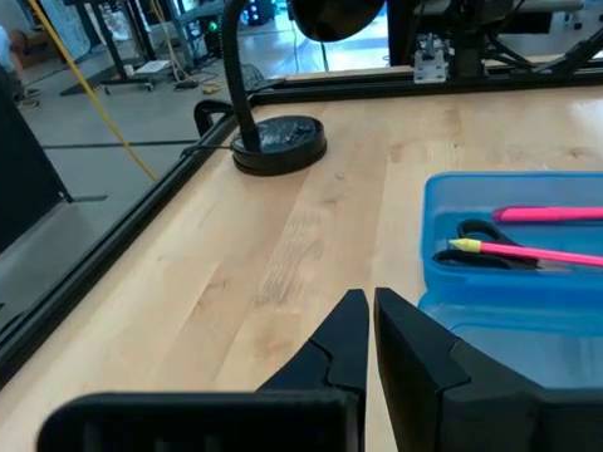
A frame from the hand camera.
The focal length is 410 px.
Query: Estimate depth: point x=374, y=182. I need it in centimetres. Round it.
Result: Its depth is about 46 centimetres.
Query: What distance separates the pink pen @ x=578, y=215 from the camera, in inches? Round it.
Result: It's about 13 inches away.
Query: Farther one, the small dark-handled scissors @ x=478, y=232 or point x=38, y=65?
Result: Looks like point x=38, y=65.
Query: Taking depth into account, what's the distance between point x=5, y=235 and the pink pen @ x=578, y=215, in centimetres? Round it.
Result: Looks like 254 centimetres.
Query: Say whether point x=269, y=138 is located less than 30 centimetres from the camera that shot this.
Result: No.
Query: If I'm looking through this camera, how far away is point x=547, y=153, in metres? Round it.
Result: I'd say 0.45 metres.
